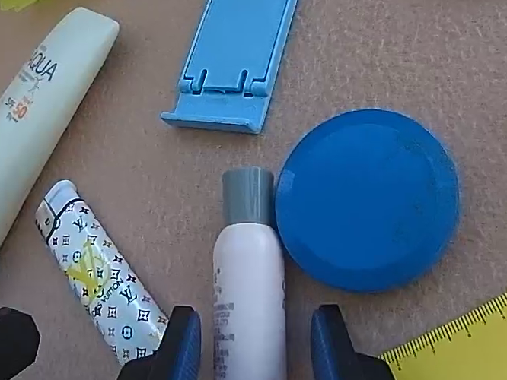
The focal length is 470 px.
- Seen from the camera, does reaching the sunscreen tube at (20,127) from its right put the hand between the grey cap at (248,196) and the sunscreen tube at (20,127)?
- Yes
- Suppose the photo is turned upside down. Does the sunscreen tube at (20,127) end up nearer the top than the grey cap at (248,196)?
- No
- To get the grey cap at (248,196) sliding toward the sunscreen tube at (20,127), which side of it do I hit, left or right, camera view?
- Right
